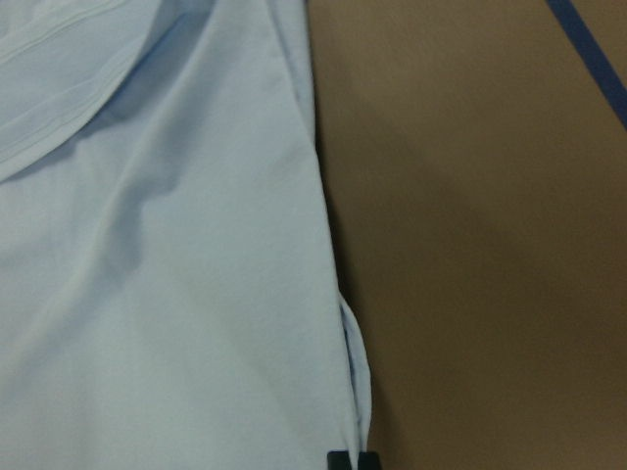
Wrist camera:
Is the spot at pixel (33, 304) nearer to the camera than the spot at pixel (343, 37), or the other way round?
spot at pixel (343, 37)

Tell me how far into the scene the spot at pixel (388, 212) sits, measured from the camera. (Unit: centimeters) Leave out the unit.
24.1

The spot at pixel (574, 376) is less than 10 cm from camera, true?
No.

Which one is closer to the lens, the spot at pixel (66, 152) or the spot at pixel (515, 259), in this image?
spot at pixel (515, 259)

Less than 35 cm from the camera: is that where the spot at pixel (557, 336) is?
Yes.

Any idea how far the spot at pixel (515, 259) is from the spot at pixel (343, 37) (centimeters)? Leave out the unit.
15.2

